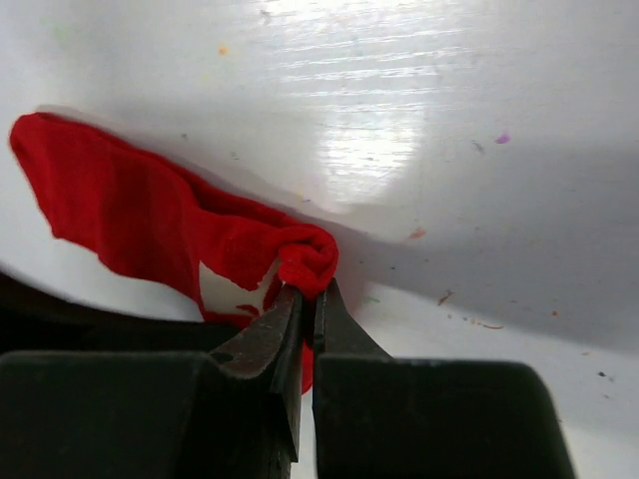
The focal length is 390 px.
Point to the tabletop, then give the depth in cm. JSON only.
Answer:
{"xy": [369, 150], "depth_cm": 12.9}

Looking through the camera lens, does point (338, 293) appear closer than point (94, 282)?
Yes

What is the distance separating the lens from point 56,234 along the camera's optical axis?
0.700ft

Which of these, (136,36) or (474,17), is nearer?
(474,17)

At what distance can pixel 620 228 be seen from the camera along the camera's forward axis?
0.347ft

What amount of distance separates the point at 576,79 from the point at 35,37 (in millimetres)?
218

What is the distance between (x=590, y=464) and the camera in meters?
0.149

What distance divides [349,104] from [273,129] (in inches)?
1.28

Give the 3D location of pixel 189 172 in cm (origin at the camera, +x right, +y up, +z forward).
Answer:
(-6.1, 2.9, 17.2)

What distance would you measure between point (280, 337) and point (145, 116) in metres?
0.131

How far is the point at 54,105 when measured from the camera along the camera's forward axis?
0.196 meters

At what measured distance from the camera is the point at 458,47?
0.338ft

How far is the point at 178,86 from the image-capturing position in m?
0.153

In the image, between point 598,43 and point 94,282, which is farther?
point 94,282

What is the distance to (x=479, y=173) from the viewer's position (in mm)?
116

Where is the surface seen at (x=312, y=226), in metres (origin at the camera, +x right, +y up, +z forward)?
(-0.006, 0.004, 0.149)

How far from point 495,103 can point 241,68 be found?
0.279 feet

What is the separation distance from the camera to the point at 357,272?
157 millimetres
